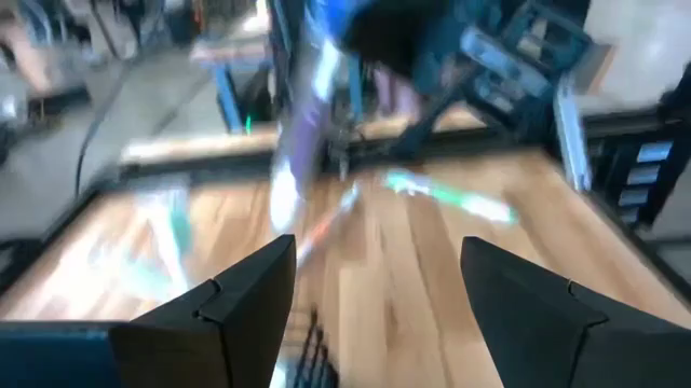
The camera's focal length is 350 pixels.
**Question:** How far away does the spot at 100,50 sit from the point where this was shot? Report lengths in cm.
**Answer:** 426.1 cm

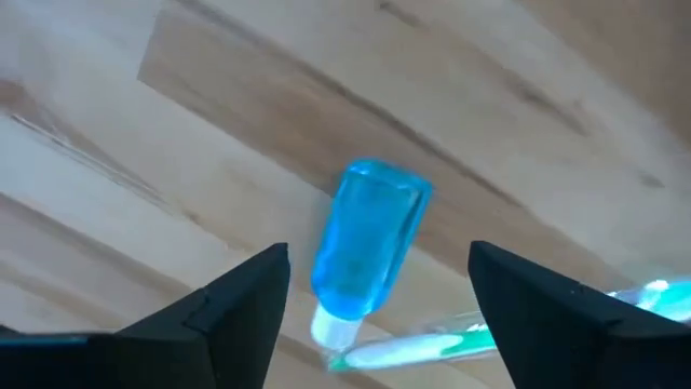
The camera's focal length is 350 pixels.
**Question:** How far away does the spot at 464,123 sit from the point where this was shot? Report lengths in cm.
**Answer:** 13.5 cm

